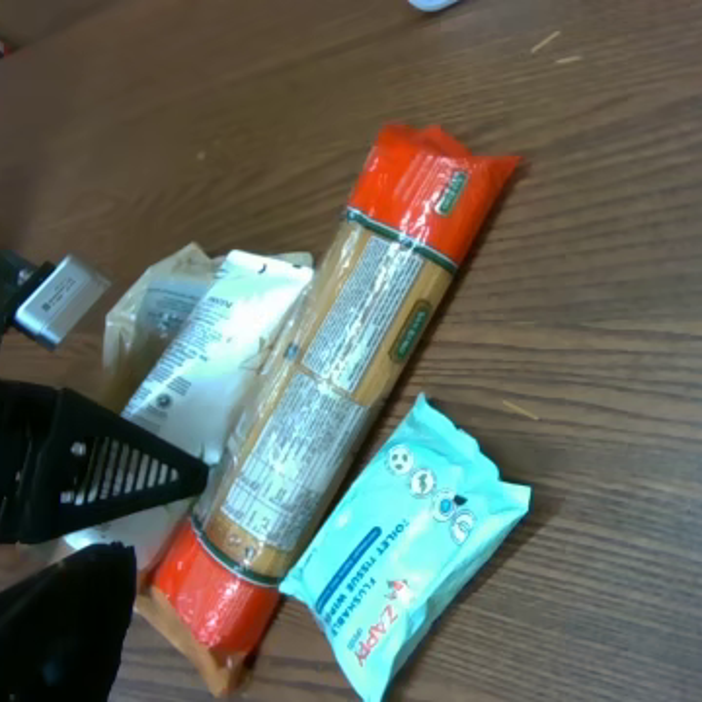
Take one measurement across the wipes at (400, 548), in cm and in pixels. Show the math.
Physical size ≈ 11.0 cm
Opposite edges: (327, 643), (479, 446)
Size in the image = √((479 − 327)² + (643 − 446)²) = 249 px
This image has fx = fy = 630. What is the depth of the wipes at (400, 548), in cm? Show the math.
Depth = focal length × physical size ÷ size in the image = 630 × 11.0 ÷ 249 = 27.8 cm
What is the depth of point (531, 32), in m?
0.36
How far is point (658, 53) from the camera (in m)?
0.31
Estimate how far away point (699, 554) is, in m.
0.24
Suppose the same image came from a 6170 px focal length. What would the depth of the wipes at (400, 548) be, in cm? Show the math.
Depth = focal length × physical size ÷ size in the image = 6170 × 11.0 ÷ 249 = 272.6 cm
